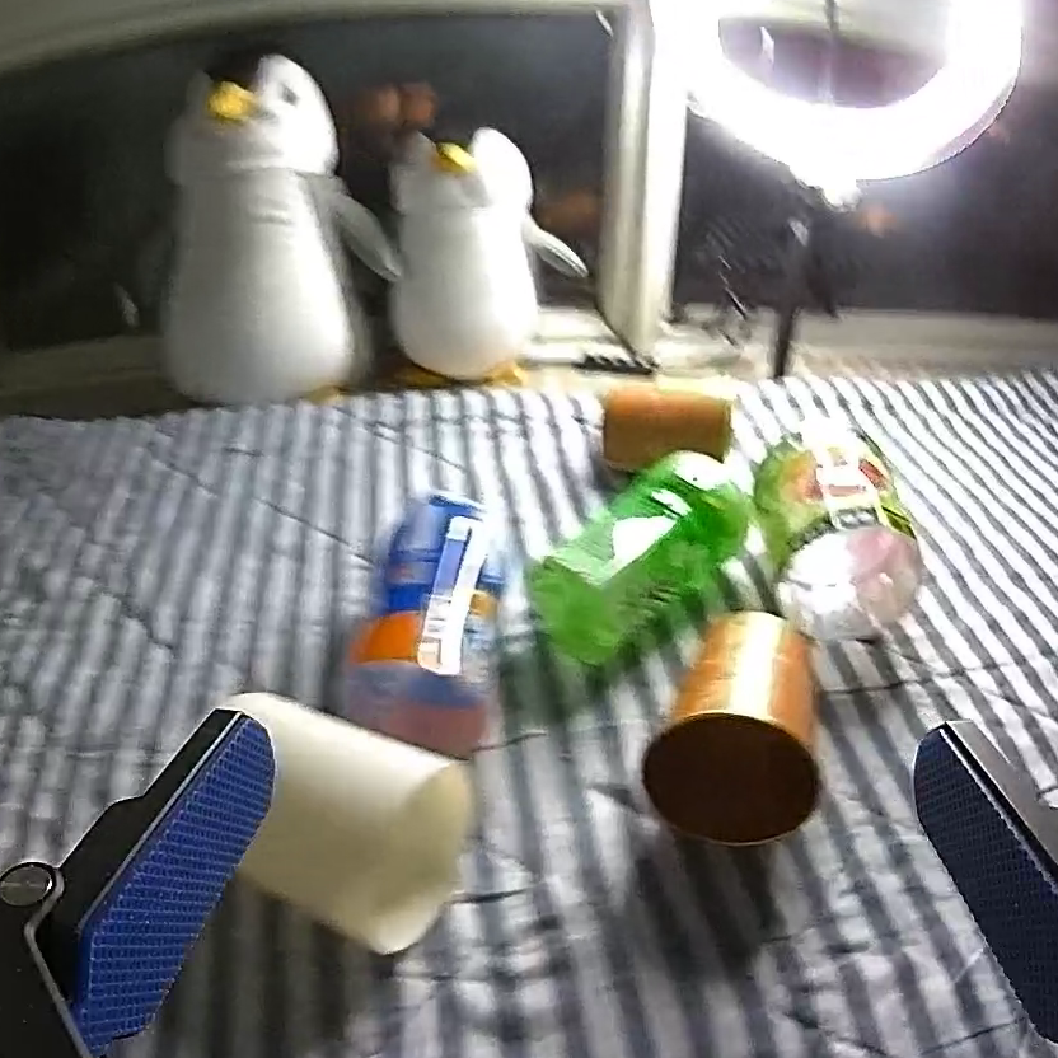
Question: How broad is the green bottle seen at (679, 518), in cm? Answer in a sentence.
Answer: I'd put it at 6.0 centimetres.

Question: How do the brown paper cup seen at (729, 771) and the green bottle seen at (679, 518) compare, which is closer to the camera? Answer in a sentence.
Answer: The brown paper cup is nearer.

Question: How far does the green bottle seen at (679, 518) extend at its longest, in cm? Answer in a sentence.
Answer: I'd say 13.5 centimetres.

